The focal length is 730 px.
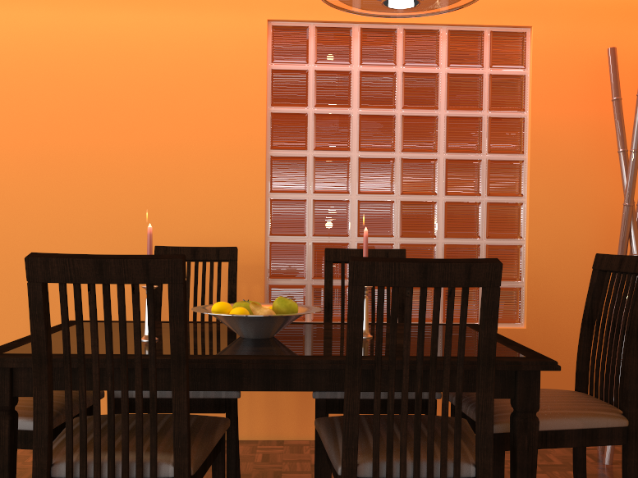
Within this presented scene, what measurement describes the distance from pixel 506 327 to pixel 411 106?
1.00m

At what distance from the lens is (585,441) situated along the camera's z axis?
1777mm

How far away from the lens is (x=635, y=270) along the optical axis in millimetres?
1863

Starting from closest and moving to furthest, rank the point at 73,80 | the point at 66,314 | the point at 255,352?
1. the point at 66,314
2. the point at 255,352
3. the point at 73,80

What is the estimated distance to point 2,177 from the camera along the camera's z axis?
2.94 meters

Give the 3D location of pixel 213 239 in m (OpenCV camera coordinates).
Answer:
(-0.43, 0.00, 2.97)

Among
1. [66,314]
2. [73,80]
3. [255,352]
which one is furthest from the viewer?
[73,80]

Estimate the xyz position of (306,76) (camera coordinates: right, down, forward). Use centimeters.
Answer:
(-5, -66, 299)

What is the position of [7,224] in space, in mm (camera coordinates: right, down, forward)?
(-1249, -59, 2940)

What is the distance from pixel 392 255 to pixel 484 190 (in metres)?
0.73

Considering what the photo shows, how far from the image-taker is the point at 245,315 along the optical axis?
173cm

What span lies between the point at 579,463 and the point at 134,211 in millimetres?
1898

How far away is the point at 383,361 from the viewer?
1543 millimetres

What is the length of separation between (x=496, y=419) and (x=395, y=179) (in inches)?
56.5

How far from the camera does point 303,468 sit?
2.61 m

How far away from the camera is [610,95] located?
119 inches

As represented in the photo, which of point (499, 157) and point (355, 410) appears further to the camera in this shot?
point (499, 157)

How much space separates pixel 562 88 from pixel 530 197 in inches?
18.4

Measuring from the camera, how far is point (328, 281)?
2.47 meters

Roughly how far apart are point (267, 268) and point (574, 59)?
153cm

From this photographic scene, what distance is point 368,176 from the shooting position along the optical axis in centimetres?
300

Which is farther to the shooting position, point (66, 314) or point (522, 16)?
point (522, 16)

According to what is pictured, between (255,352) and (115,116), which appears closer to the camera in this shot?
(255,352)
